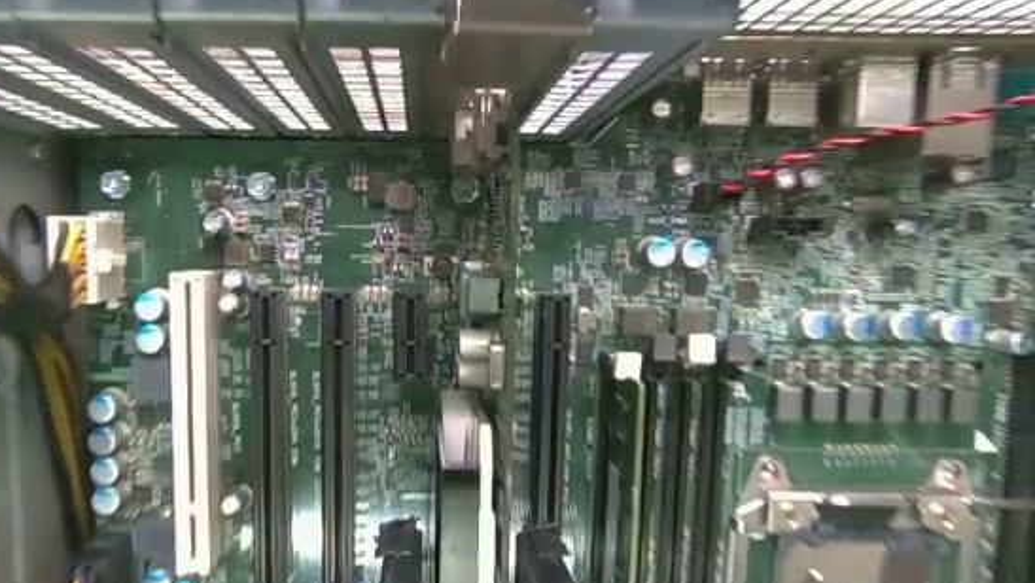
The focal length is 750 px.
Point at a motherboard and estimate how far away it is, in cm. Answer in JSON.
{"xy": [742, 385], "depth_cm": 21.9}
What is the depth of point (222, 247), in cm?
21.4
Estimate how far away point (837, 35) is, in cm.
17.5
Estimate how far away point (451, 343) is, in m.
0.217
